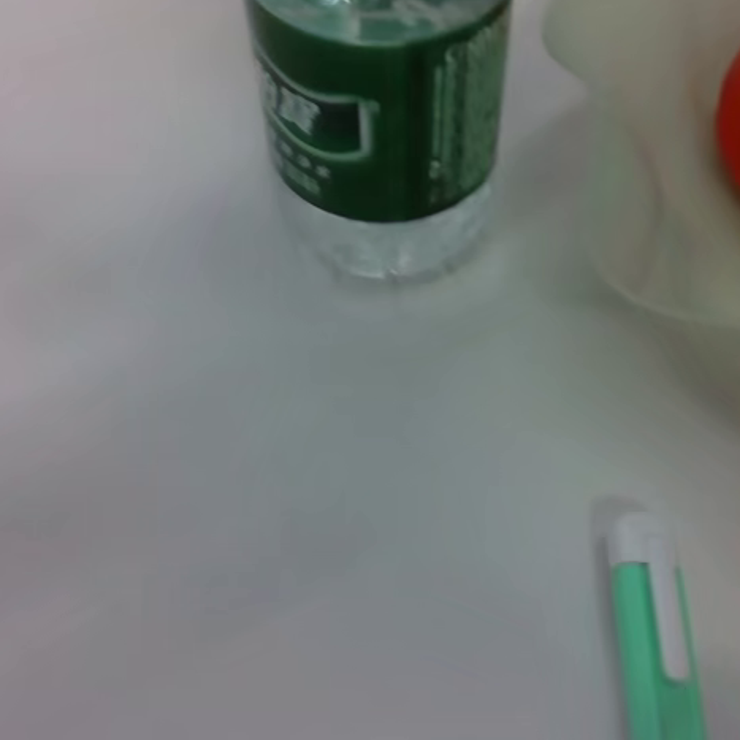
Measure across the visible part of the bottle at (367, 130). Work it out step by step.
Physical size ≈ 5.5 cm
Opposite edges: (267, 130), (498, 130)
Apparent size = 498 − 267 = 231 px
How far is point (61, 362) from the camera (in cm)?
24.2
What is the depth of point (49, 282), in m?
0.255
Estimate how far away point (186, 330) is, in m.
0.249
